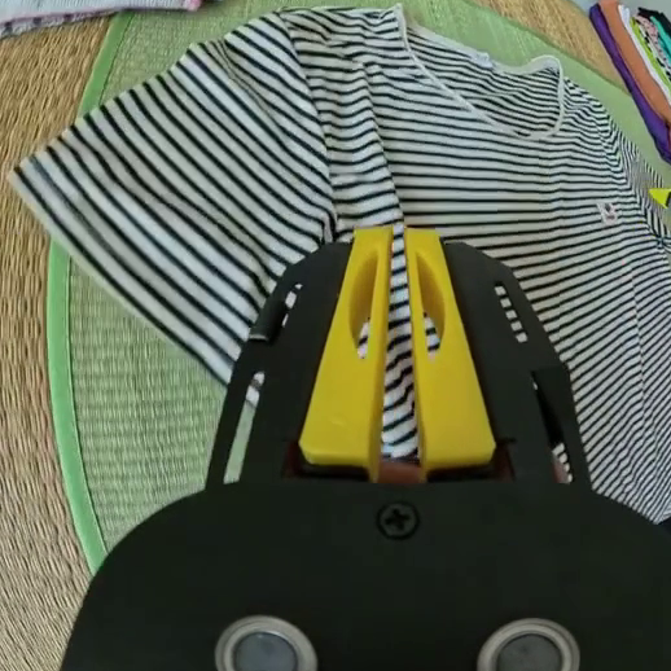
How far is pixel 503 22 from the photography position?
1.395 ft

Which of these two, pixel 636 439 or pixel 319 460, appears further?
pixel 636 439

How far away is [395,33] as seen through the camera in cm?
32.1

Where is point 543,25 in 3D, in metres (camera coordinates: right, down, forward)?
(0.428, -0.641, 0.488)

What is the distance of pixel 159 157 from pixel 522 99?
0.487 m

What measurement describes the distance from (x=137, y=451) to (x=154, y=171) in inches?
7.54

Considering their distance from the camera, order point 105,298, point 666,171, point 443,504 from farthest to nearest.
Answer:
point 666,171, point 105,298, point 443,504

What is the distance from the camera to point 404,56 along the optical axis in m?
0.329

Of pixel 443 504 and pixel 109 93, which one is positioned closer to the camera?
pixel 443 504

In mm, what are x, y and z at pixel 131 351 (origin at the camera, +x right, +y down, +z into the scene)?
(-134, 16, 225)

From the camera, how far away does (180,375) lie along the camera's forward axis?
23.5 centimetres

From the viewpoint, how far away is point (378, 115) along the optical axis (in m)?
0.307

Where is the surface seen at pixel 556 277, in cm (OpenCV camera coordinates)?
(25.9, -5.9, 37.4)

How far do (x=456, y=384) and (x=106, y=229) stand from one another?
0.246m

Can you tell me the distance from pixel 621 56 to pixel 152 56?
1.179m

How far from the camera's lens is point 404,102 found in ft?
1.056

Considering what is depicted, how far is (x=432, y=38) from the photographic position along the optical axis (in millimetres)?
350

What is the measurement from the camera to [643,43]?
537 mm

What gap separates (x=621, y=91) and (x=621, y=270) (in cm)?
62.9

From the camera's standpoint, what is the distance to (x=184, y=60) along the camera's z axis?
0.772ft

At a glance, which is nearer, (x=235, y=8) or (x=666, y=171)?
(x=235, y=8)

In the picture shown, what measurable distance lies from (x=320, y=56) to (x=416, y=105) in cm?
11.8

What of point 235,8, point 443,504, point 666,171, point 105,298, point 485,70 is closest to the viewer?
point 443,504
